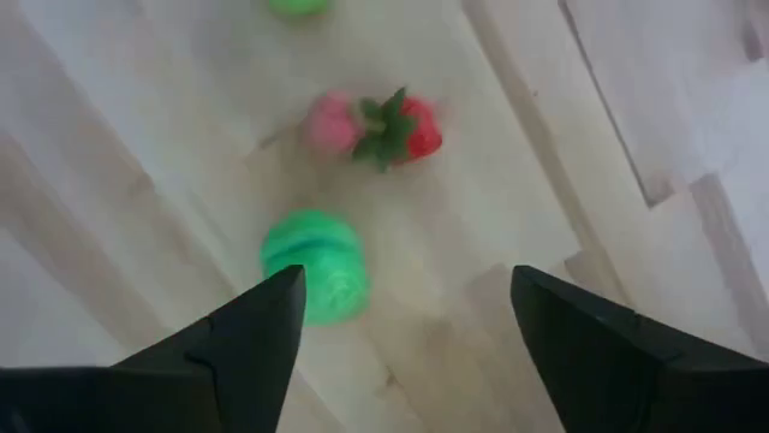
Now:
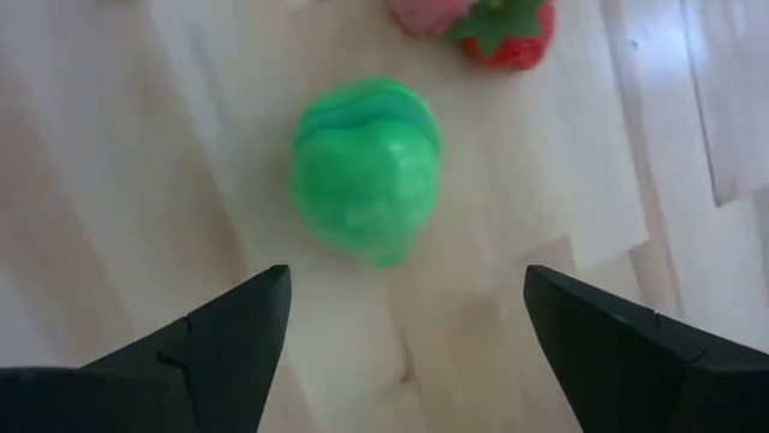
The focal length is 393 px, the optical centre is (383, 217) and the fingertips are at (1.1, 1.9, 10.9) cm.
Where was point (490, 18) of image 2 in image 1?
[384, 138]
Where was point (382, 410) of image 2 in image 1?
[378, 404]
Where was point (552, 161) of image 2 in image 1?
[474, 211]
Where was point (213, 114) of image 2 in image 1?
[215, 240]
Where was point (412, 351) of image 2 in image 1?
[390, 365]
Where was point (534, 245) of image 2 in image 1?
[472, 276]
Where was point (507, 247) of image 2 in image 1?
[450, 280]
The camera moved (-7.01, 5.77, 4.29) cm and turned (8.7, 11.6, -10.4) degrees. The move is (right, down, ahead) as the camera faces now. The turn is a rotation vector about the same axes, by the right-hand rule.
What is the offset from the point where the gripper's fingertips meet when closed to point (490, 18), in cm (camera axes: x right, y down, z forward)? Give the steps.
In image 1: (384, 138)
Lens distortion: small
Without the rotation = (384, 138) rotated by (-8.7, -11.6, 10.4) degrees = (313, 192)
Shift in x = 313 − 490 = -177 px
Pixels from centre = 313 − 383 = -70 px
Depth = (focal length × move right − pixels from centre × move ahead) / shift = (393 × (-7.01) − (-70) × 4.29) / (-177) = (-2754.93 − (-300.3)) / (-177) = -2454.63 / (-177) = 13.9 cm
Right of the camera = (x − centre x) × depth / focal length = (490 − 383) × 13.9 / 393 = 3.8 cm
Down from the camera = (y − centre y) × depth / focal length = (18 − 217) × 13.9 / 393 = -7.0 cm
From the fingertips = (right, down, depth) − fingertips = (3.8, -7.0, 13.9) − (1.1, 1.9, 10.9) = (2.7, -8.9, 3.0) cm
Between the fingers? no
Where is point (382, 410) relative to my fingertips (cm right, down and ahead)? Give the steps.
In image 1: (378, 404)
Lens distortion: small
Without the rotation = (378, 404) rotated by (-8.7, -11.6, 10.4) degrees = (249, 479)
Shift in x = 249 − 382 = -133 px
Pixels from centre = 249 − 383 = -134 px
Depth = (focal length × move right − pixels from centre × move ahead) / shift = (393 × (-7.01) − (-134) × 4.29) / (-133) = (-2754.93 − (-574.86)) / (-133) = -2180.07 / (-133) = 16.4 cm
Right of the camera = (x − centre x) × depth / focal length = (382 − 383) × 16.4 / 393 = 0.0 cm
Down from the camera = (y − centre y) × depth / focal length = (410 − 217) × 16.4 / 393 = 8.1 cm
From the fingertips = (right, down, depth) − fingertips = (0.0, 8.1, 16.4) − (1.1, 1.9, 10.9) = (-1.1, 6.2, 5.5) cm
Between the fingers? no
